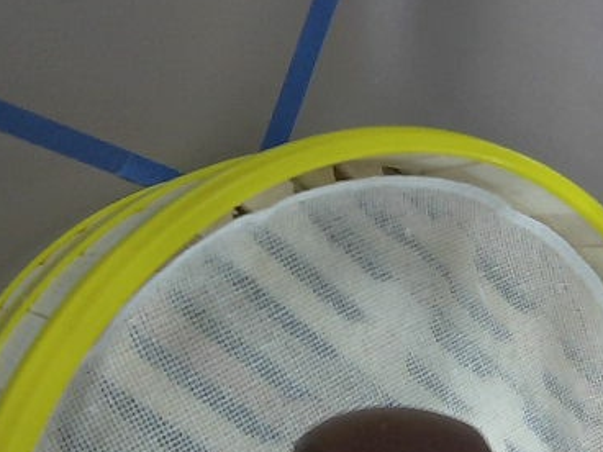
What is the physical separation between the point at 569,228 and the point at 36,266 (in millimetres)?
166

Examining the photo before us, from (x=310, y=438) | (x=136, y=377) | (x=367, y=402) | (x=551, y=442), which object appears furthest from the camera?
(x=551, y=442)

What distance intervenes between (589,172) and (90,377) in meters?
0.29

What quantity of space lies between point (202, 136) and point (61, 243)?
6.8cm

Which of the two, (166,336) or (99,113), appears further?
(99,113)

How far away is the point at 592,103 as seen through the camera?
1.262 feet

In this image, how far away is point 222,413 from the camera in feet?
0.65

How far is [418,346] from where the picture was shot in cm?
22.8

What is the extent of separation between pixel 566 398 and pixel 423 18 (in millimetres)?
180

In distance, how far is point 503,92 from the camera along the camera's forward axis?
358 millimetres

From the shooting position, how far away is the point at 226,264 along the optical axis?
0.20m

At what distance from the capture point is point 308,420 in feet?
0.69

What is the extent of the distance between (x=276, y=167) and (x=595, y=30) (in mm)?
281

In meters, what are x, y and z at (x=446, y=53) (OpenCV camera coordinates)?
(0.066, -0.079, 0.344)

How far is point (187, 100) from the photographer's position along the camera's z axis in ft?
0.95

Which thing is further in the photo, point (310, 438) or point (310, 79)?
point (310, 79)

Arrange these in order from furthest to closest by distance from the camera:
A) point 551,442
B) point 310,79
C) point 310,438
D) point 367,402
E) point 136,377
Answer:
1. point 310,79
2. point 551,442
3. point 367,402
4. point 136,377
5. point 310,438

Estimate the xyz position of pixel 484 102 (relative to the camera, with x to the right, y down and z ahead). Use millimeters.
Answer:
(86, -59, 353)

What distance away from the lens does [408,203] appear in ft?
0.72

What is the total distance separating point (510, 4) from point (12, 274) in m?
0.25

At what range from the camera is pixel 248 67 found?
302mm

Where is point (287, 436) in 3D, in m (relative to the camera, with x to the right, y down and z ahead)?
(-0.004, 0.058, 0.208)
